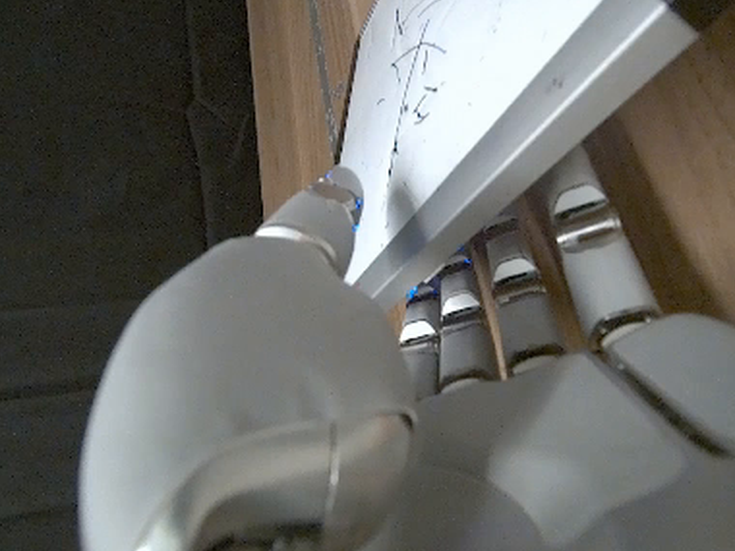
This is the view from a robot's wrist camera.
Find the distance between point <126, 180> and the camera. Answer: 602 mm.
Range to point <687, 256>? Answer: 153 mm.
Could you estimate how far point <149, 72> is from the camera? Answer: 688 mm.
Of the two, point <691, 258> and point <240, 62>, which is closest to the camera? Answer: Point <691, 258>.
